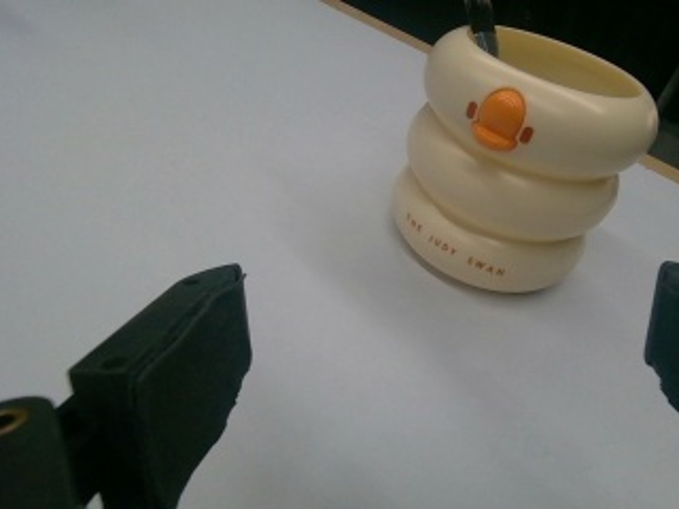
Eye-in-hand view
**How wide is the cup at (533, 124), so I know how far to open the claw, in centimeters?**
10 centimeters

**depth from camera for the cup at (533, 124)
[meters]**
0.16 meters

